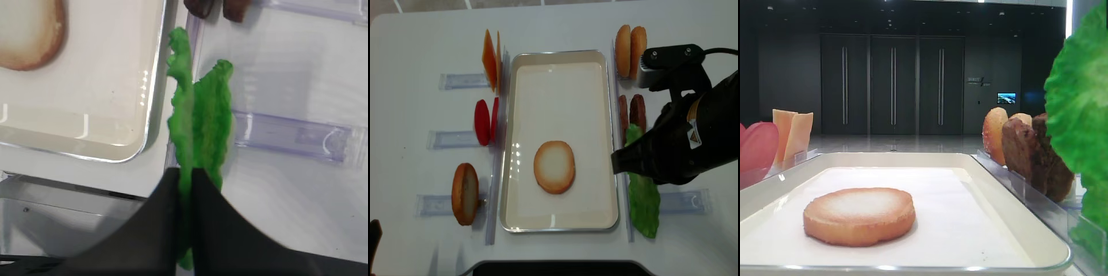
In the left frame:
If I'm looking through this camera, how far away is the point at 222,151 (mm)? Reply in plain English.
The camera is separated from the point at 222,151 by 146 mm.

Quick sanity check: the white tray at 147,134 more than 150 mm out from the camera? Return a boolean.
True

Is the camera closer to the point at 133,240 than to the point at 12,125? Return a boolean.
True

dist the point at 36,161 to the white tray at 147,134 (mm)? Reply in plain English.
The estimated distance from the white tray at 147,134 to the point at 36,161 is 124 mm.

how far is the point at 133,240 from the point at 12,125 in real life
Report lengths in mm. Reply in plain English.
The actual distance between the point at 12,125 and the point at 133,240 is close to 265 mm.

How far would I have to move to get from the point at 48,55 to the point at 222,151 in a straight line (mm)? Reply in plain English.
Taking depth into account, the point at 48,55 and the point at 222,151 are 192 mm apart.

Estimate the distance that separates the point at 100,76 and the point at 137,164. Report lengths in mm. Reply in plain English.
The distance separating the point at 100,76 and the point at 137,164 is roughly 92 mm.

